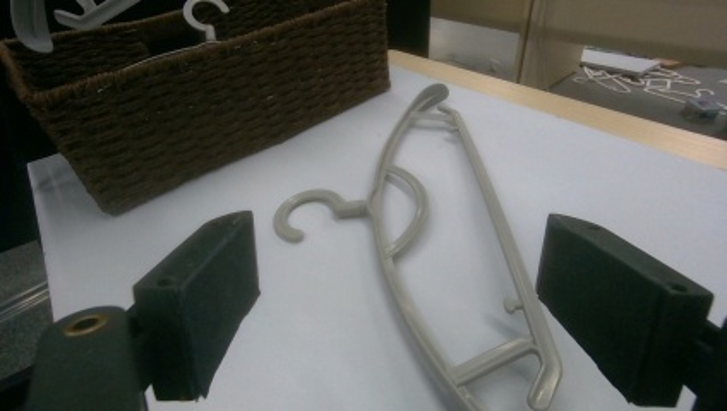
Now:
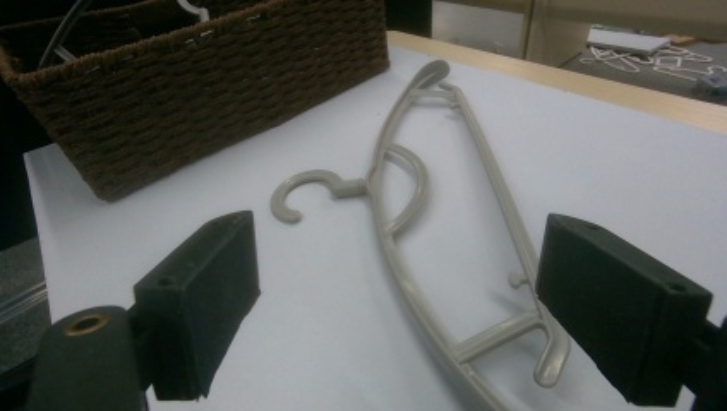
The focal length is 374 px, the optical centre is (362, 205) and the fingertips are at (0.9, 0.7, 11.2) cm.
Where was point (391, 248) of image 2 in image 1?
[391, 270]
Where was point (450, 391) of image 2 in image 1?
out of view
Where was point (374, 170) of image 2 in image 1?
[375, 191]
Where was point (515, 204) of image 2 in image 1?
[511, 230]
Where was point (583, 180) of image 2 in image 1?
[577, 207]
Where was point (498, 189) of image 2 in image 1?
[495, 214]
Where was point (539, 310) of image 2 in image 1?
[533, 335]
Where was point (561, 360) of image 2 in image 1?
[554, 384]
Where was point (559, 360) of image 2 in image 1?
[552, 384]
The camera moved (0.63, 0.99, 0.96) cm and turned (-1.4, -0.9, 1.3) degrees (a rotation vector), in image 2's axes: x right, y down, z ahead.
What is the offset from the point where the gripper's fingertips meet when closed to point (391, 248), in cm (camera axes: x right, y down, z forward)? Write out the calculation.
Match in image 1: (391, 270)
Lens distortion: small
With the camera's turn undone = (391, 270) rotated by (1.4, 0.9, -1.3) degrees = (398, 260)
Parallax in y = 260 - 248 = 12 px
Pixels from centre = 260 - 205 = 55 px
Depth = (focal length * move down - pixels from centre * move ahead) / parallax = (374 * 0.99 - 55 * 0.96) / 12 = (370.26 - 52.8) / 12 = 317.46 / 12 = 26.5 cm
Right of the camera = (x - centre x) * depth / focal length = (391 - 362) * 26.5 / 374 = 2.1 cm
Down from the camera = (y - centre y) * depth / focal length = (248 - 205) * 26.5 / 374 = 3.0 cm
Offset = (right, down, depth) - fingertips = (2.1, 3.0, 26.5) - (0.9, 0.7, 11.2) = (1.2, 2.3, 15.3) cm
Is that point where the fingertips would close? no
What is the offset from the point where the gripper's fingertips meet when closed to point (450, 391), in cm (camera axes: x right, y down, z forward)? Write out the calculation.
Match in image 1: out of view, so can't triangulate
Depth by eye: about 19.0 cm
Right of the camera = (x - centre x) * depth / focal length = (450 - 362) * 19.0 / 374 = 4.5 cm
Down from the camera = (y - centre y) * depth / focal length = (391 - 205) * 19.0 / 374 = 9.4 cm
Offset = (right, down, depth) - fingertips = (4.5, 9.4, 19.0) - (0.9, 0.7, 11.2) = (3.6, 8.7, 7.8) cm
Is that point where the fingertips would close? no
